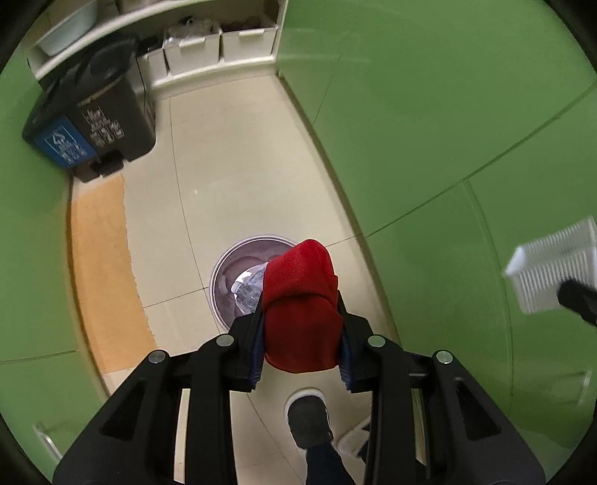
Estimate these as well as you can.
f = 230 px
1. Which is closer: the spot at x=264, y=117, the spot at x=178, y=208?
The spot at x=178, y=208.
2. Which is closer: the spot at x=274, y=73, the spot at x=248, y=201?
The spot at x=248, y=201.
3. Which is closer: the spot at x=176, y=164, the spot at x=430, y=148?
The spot at x=430, y=148.
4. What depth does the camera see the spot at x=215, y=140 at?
Approx. 67.7 cm.
